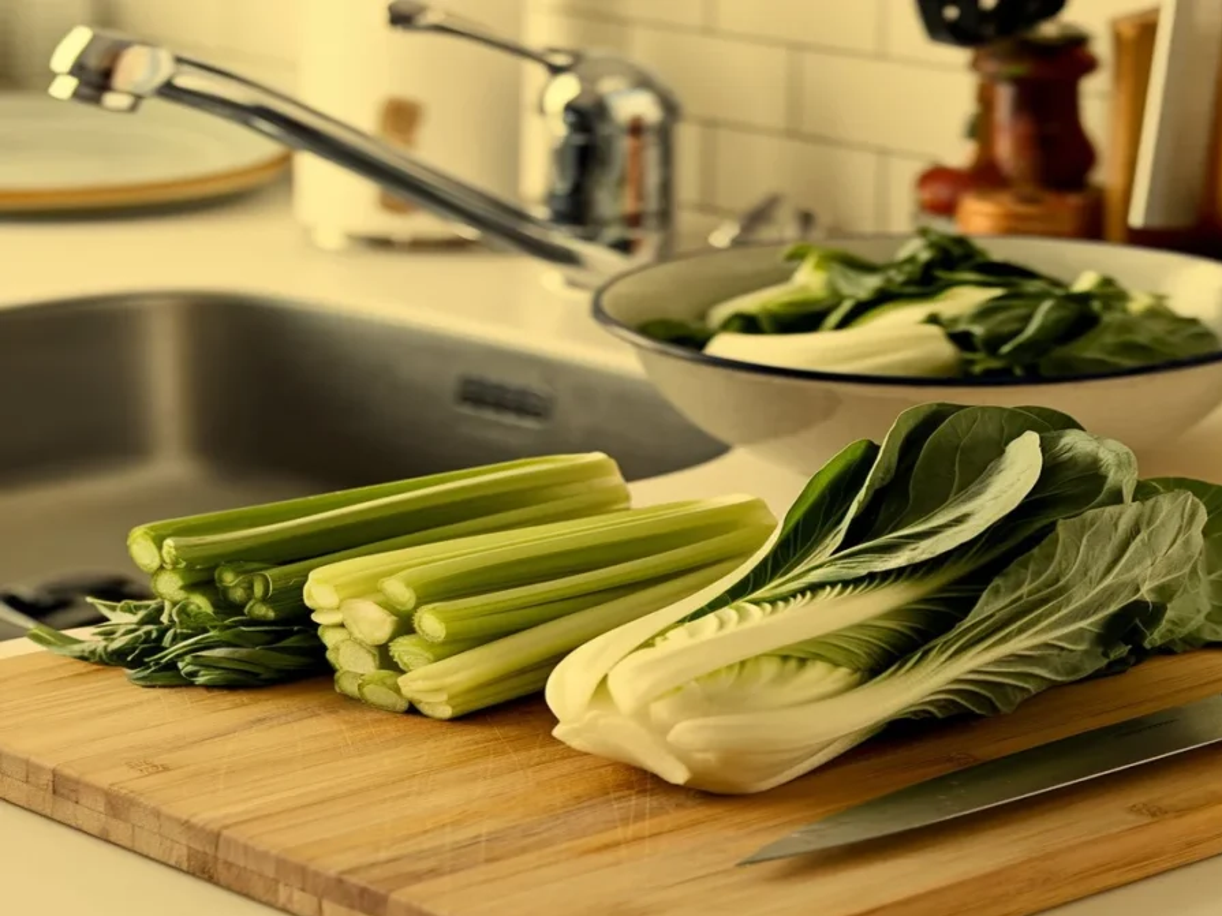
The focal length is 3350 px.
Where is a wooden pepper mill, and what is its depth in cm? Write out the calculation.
Pixel: (1038, 138)
Opposite edges: (1035, 234), (1041, 26)
Apparent span = √((1041 - 1035)² + (234 - 26)²) = 208 px
Physical span ≈ 10.4 cm
Depth = focal length · physical span / apparent span = 3350 · 10.4 / 208 = 167.5 cm
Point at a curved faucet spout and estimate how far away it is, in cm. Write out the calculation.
Pixel: (322, 135)
Opposite edges: (62, 44), (653, 257)
Apparent span = √((653 - 62)² + (257 - 44)²) = 628 px
Physical span ≈ 30.3 cm
Depth = focal length · physical span / apparent span = 3350 · 30.3 / 628 = 161.6 cm
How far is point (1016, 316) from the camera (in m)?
1.34
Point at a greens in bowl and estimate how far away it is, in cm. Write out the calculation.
Pixel: (940, 317)
Opposite edges: (646, 322), (1217, 335)
Apparent span = √((1217 - 646)² + (335 - 322)²) = 571 px
Physical span ≈ 23.2 cm
Depth = focal length · physical span / apparent span = 3350 · 23.2 / 571 = 136.1 cm
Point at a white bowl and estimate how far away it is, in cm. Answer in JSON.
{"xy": [878, 402], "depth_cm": 128.8}
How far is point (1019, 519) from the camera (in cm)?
109.6
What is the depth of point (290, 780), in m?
1.06
